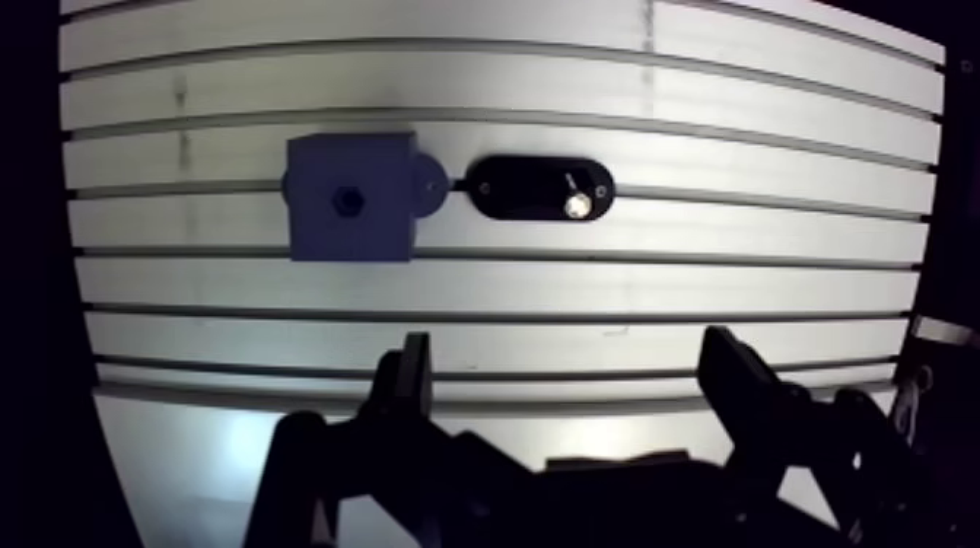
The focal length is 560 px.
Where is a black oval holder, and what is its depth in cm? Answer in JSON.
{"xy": [540, 187], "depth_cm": 38.6}
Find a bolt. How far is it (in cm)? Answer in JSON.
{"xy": [579, 203], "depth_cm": 34.8}
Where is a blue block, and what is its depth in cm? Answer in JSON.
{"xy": [350, 197], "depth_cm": 33.2}
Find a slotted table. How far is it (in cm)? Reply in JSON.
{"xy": [613, 292], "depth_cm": 42.3}
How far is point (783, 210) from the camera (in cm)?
40.8
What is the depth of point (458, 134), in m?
0.384
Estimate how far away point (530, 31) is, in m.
0.362
